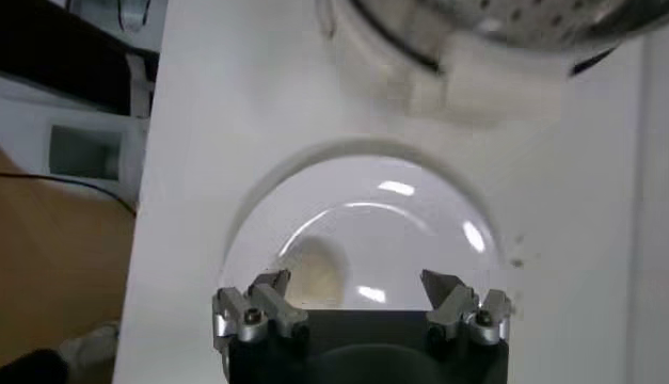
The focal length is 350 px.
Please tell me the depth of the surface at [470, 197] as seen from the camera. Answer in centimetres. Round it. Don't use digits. forty-two centimetres
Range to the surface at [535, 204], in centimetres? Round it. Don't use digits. forty-three centimetres
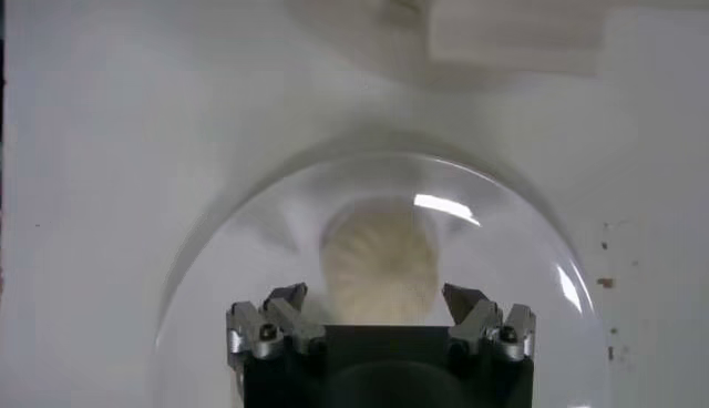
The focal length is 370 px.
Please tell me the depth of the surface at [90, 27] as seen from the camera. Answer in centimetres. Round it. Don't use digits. twenty-six centimetres
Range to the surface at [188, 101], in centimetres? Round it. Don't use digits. twenty-six centimetres
